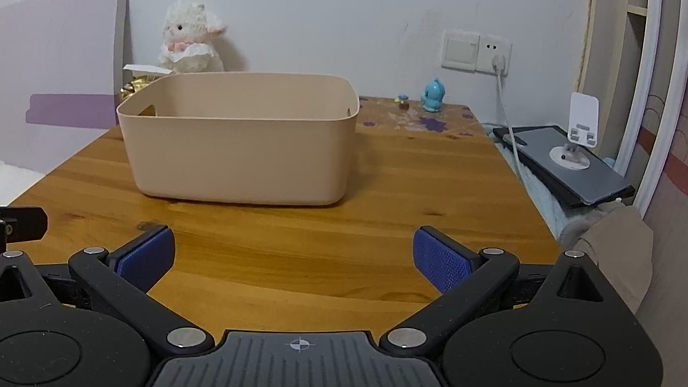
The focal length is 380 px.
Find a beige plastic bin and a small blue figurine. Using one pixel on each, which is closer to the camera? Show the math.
Beige plastic bin: at (230, 135), depth ≈ 39.9 cm
Small blue figurine: at (433, 95), depth ≈ 76.0 cm
Compare the depths: 39.9 < 76.0
Closer: beige plastic bin
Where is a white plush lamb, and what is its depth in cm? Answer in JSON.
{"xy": [189, 29], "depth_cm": 77.2}
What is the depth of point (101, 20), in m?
0.841
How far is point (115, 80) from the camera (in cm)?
86.9
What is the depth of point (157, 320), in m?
0.062
